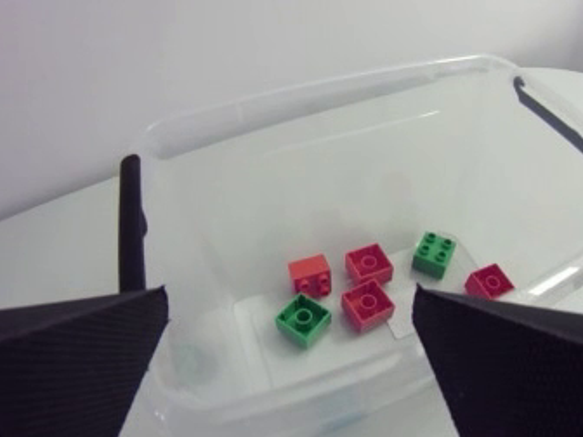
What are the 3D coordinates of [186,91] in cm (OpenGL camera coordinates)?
(-13.2, 15.9, -46.3)

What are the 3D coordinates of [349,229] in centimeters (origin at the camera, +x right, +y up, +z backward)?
(4.8, -1.0, -32.5)

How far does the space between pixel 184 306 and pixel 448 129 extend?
9.31 inches

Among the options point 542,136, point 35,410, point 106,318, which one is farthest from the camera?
point 542,136

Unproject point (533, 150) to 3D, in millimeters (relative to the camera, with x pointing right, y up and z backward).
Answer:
(183, 49, -254)

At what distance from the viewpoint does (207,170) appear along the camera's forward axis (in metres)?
0.252

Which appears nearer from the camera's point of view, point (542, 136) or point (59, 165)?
point (542, 136)

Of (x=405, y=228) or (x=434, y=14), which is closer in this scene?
(x=405, y=228)

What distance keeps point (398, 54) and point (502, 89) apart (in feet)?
1.052

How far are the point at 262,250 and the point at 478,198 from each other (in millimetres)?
198

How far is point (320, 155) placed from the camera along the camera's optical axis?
0.272 metres

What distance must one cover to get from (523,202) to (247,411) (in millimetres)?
272

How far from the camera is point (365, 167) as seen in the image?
0.952 ft

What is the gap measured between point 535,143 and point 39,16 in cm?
49.1

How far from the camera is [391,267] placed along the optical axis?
321mm

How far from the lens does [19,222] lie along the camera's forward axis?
441 mm

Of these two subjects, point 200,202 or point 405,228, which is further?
point 405,228

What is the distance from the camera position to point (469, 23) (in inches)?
21.71

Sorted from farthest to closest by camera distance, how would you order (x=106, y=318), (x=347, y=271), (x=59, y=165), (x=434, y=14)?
(x=434, y=14)
(x=59, y=165)
(x=347, y=271)
(x=106, y=318)

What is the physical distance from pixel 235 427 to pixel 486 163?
0.292 m

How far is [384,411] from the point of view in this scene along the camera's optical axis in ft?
0.860

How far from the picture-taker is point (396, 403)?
0.266 metres

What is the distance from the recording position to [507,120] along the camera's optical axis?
269mm
